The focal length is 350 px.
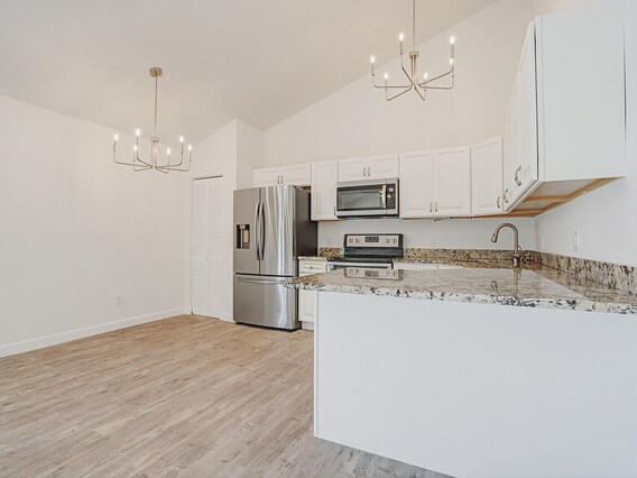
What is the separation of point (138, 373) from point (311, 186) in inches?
115

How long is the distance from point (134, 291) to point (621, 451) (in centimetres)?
487

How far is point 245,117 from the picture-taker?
4884 mm

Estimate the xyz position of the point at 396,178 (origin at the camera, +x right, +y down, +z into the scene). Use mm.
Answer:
(897, -695, 4090)

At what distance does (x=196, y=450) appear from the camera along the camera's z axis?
1.87 meters

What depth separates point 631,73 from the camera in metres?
1.40

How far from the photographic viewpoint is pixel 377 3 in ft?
11.2

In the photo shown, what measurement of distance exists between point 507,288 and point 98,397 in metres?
2.75

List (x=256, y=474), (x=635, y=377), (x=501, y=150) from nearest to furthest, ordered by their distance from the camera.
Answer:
1. (x=635, y=377)
2. (x=256, y=474)
3. (x=501, y=150)

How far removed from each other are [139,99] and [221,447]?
12.2 ft

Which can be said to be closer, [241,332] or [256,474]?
[256,474]

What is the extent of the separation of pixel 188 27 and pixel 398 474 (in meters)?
3.70

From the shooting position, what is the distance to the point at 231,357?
11.1ft

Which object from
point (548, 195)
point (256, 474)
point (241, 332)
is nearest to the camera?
point (256, 474)

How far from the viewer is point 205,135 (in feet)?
16.6

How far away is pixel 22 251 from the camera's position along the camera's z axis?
3481 mm

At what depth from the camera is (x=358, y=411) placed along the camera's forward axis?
181 centimetres

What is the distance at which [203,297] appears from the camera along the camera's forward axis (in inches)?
207

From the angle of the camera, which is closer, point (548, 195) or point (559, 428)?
point (559, 428)

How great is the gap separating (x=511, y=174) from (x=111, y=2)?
10.8 feet

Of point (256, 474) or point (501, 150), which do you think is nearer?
point (256, 474)

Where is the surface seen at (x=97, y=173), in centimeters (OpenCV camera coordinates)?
(-271, -80, 415)

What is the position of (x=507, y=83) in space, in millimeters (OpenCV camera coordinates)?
(2112, -1741, 4003)
